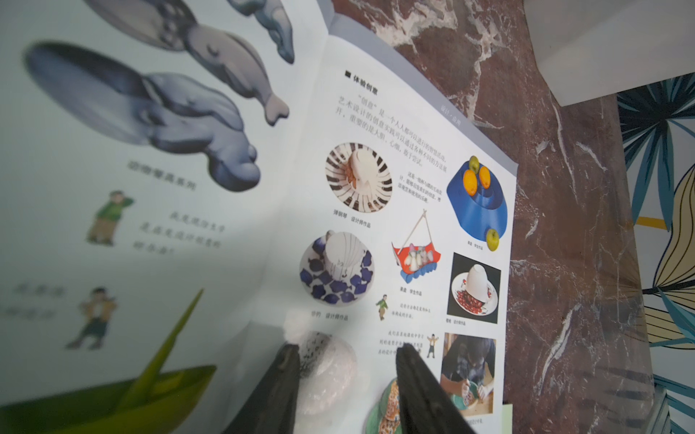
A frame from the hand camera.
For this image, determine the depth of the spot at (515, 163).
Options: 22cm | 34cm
22cm
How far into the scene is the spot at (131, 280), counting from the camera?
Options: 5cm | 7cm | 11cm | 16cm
7cm
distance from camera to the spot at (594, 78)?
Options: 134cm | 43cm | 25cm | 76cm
25cm
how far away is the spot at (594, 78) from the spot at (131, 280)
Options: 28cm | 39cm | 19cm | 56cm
39cm
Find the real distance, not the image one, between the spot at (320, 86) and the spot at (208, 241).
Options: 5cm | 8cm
8cm
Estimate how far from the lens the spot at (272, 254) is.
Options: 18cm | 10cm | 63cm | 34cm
10cm
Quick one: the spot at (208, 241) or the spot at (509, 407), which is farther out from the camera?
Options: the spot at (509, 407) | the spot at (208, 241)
the spot at (509, 407)
